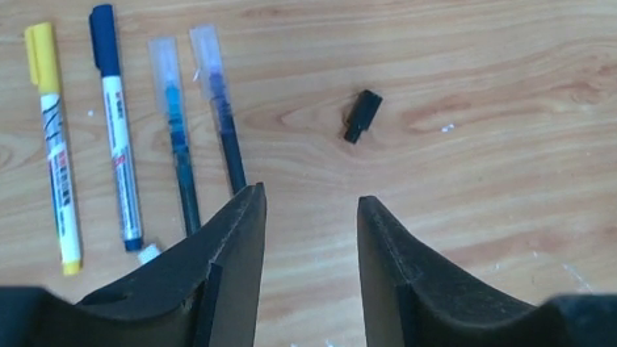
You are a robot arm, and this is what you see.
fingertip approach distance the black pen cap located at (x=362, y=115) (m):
0.13
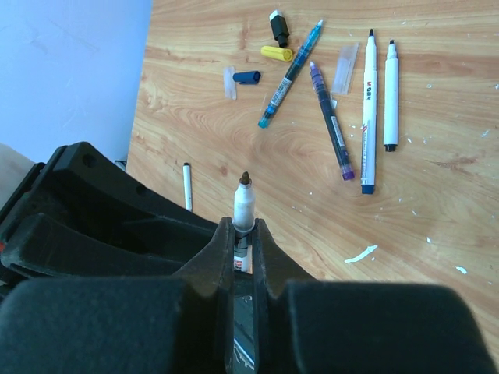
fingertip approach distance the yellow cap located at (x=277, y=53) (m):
0.23
